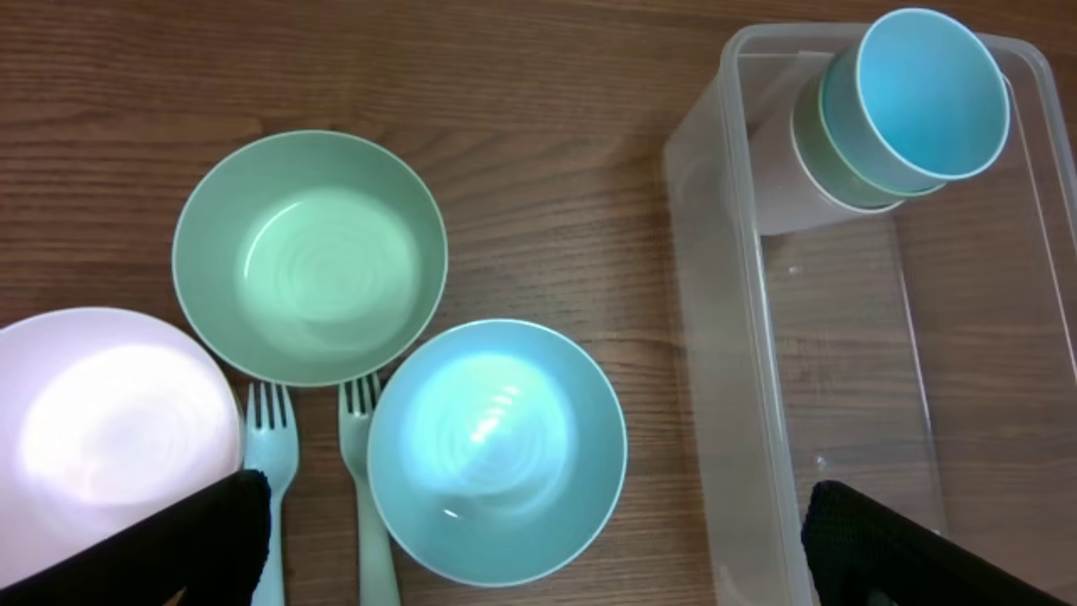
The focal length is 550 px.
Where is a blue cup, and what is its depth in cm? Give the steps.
Position in the image: (914, 85)
Edge pixels: (860, 41), (979, 172)
Apparent span = sqrt((979 - 860)^2 + (172 - 41)^2) = 177 px
True span ≈ 7.4 cm
Depth = focal length * true span / apparent span = 550 * 7.4 / 177 = 23.0 cm
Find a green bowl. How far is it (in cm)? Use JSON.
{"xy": [312, 246], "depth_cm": 29.1}
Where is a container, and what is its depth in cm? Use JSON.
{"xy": [877, 362], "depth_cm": 34.8}
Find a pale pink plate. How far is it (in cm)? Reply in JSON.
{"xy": [122, 426], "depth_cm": 26.0}
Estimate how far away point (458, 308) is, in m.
0.304
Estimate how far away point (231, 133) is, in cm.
29.5
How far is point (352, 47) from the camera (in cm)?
31.6
